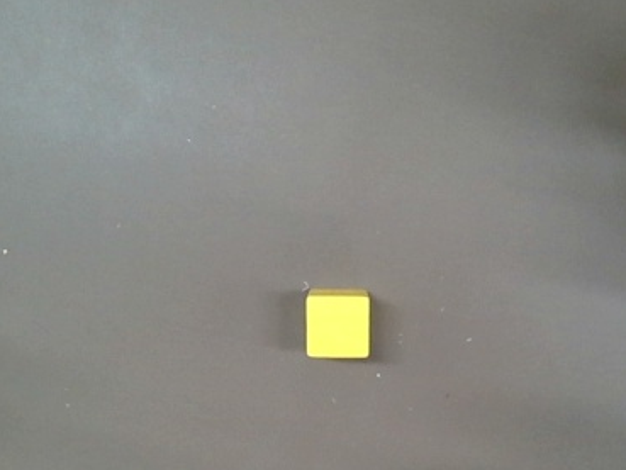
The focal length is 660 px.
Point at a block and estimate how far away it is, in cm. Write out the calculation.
Location: (336, 324)
Opposite edges: (338, 290), (338, 358)
Span in the image = 358 − 290 = 68 px
True span ≈ 5.4 cm
Distance from the camera = focal length × true span ÷ span in the image = 660 × 5.4 ÷ 68 = 52.4 cm
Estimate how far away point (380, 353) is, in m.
0.572
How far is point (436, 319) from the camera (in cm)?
56.5
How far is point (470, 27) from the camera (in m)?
0.526
